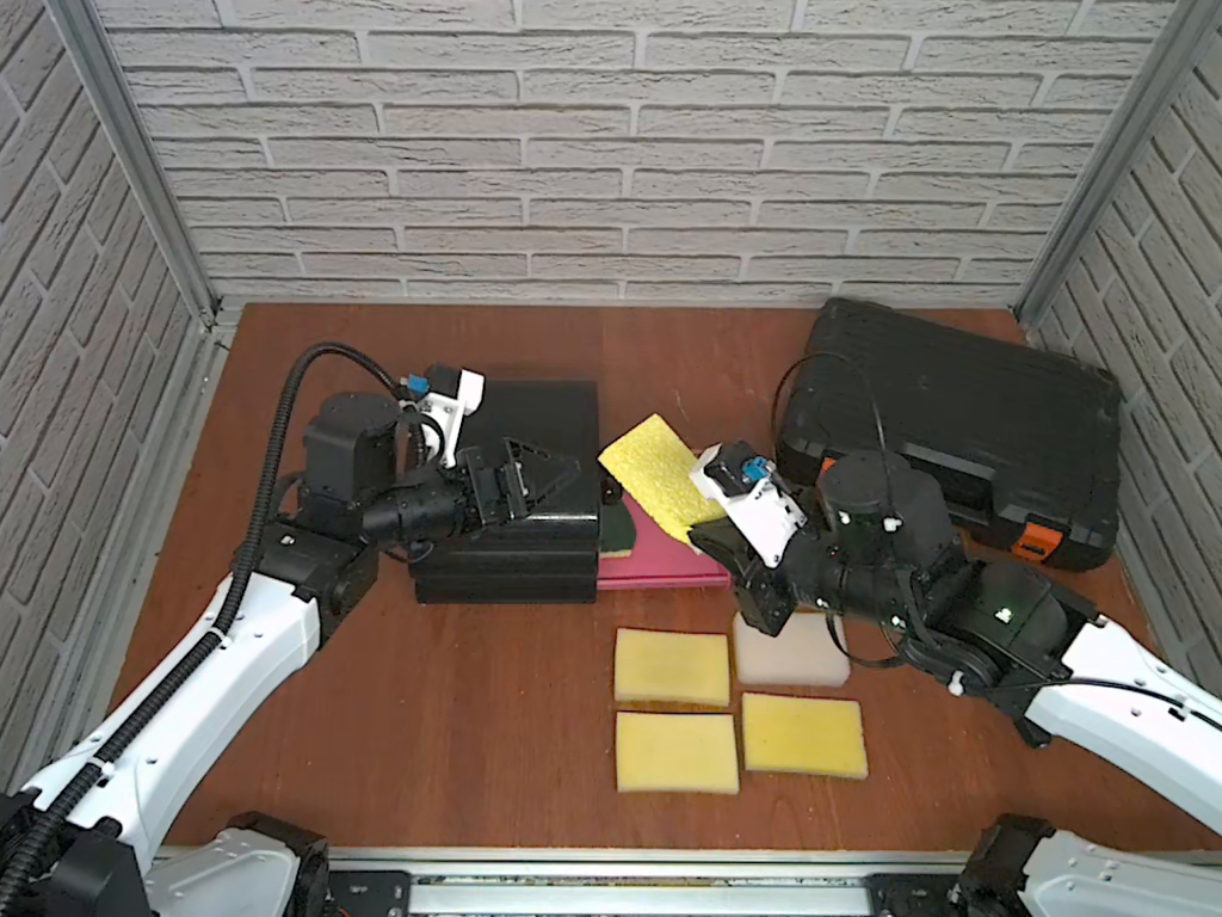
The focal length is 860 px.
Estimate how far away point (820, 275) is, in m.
1.23
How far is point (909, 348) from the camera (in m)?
1.10
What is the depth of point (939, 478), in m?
0.99
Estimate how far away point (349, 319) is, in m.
1.22
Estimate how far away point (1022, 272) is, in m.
1.24
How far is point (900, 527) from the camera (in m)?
0.53
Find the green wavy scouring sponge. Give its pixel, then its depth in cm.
(616, 540), 96.1 cm
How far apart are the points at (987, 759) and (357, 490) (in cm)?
67.5
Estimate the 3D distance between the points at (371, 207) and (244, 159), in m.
0.17
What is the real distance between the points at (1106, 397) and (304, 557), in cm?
94.8
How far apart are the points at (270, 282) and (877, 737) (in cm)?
98.4
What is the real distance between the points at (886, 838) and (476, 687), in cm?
41.9
